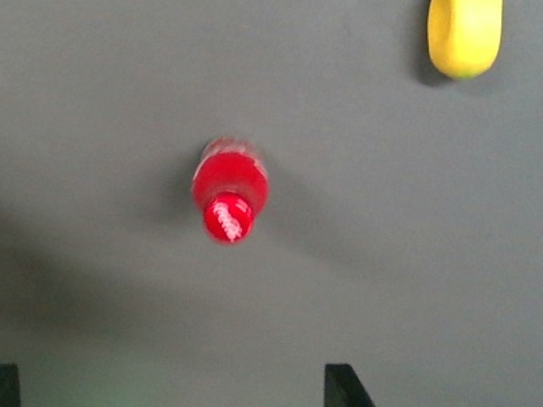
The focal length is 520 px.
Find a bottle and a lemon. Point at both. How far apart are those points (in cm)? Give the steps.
Bottle: at (229, 182), depth: about 30.6 cm
Lemon: at (465, 11), depth: about 37.1 cm
Gap across the image: about 21.5 cm
Depth gap = 37.1 - 30.6 = 6.5 cm
Straight-line distance = sqrt(gap across the image^2 + depth gap^2) = sqrt(21.5^2 + 6.5^2) = 22.5 cm
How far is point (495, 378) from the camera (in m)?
0.490
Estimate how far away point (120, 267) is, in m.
0.480
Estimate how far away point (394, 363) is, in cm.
49.1
